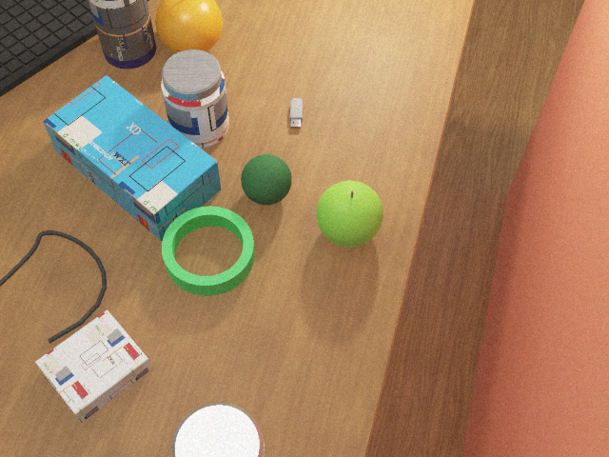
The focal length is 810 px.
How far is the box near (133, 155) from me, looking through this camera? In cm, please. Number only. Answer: 88.8
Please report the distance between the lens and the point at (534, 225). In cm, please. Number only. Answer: 121.4
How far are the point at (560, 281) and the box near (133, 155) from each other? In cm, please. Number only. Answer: 49.2
